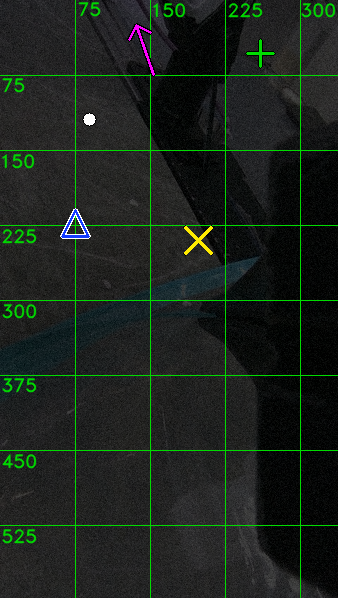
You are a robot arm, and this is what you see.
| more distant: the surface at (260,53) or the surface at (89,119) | the surface at (260,53) |
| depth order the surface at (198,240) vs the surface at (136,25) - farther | the surface at (136,25) |
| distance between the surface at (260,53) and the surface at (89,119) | 63.9 cm |
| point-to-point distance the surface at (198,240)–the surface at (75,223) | 13.1 cm |
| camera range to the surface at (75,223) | 26.7 cm |
